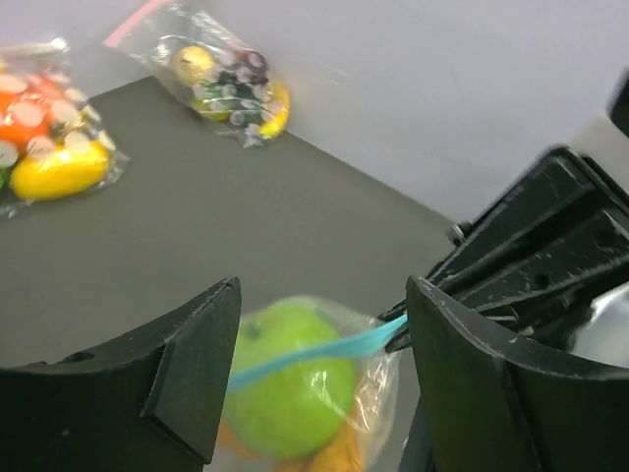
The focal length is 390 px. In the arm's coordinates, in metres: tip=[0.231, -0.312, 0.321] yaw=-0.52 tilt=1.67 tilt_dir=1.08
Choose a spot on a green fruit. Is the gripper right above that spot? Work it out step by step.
Green fruit: pixel (289, 413)
Spot straight below the gripper: (293, 355)
Error right in the picture ≈ 0.003 m
Error up in the picture ≈ -0.020 m
Picture right, in the arm's axes = (cos(yaw), sin(yaw)) = (cos(-0.52), sin(-0.52)) = (0.868, -0.497)
Picture up, in the arm's axes = (-sin(yaw), cos(yaw)) = (0.497, 0.868)
Move = error right × picture right + error up × picture up = 0.003 × (0.868, -0.497) + (-0.020) × (0.497, 0.868) = (-0.007, -0.019) m
New position = tip + move = (0.231, -0.312) + (-0.007, -0.019) = (0.224, -0.331) m
Distance to move = √((-0.007)² + (-0.019)²) = 0.02025 m
Lined up (within 0.02 m)? 0.02025 ≥ 0.02, so no
